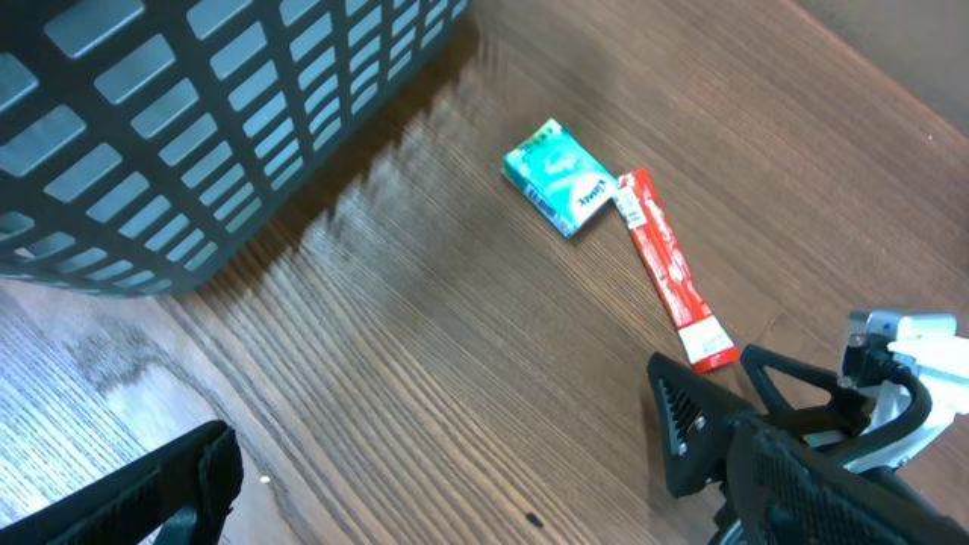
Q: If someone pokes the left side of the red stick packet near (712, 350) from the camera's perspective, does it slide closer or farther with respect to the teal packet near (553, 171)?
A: Farther
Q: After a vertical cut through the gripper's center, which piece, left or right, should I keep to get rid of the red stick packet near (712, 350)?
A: Left
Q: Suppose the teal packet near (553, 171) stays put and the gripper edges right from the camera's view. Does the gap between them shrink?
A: Yes
